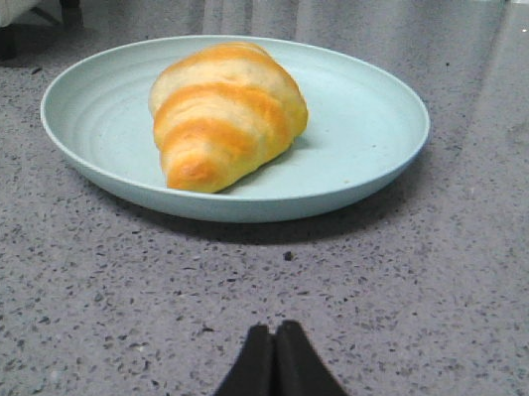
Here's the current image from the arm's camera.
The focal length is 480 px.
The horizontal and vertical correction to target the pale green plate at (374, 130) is 6.0 centimeters right and 2.3 centimeters up.
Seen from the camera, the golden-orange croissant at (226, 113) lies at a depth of 22.9 centimeters.
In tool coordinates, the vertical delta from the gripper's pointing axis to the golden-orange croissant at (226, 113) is 4.1 centimeters up.
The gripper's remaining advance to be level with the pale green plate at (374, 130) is 19.5 centimeters.
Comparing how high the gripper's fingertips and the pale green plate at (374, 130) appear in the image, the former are lower.
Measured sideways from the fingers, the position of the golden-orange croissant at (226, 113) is 2.3 centimeters left.
